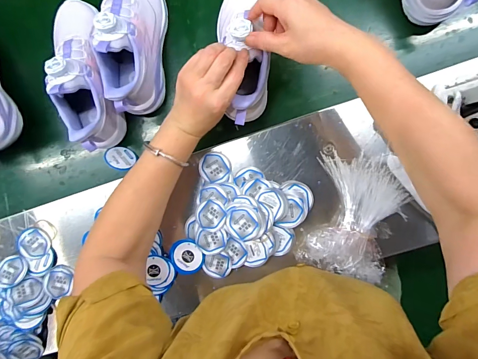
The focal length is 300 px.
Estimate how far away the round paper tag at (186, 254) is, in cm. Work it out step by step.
Endpoints: (186, 239), (186, 274)
Actual size: about 5.5 cm
Size in the image = 274 - 239 = 35 px
Depth = focal length * actual size / size in the image = 300 * 5.5 / 35 = 47.1 cm
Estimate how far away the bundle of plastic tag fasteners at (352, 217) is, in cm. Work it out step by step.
Endpoints: (363, 153), (329, 271)
Actual size: about 17.8 cm
Size in the image = sqrt((363 - 329)^2 + (271 - 153)^2) = 123 px
Depth = focal length * actual size / size in the image = 300 * 17.8 / 123 = 43.4 cm
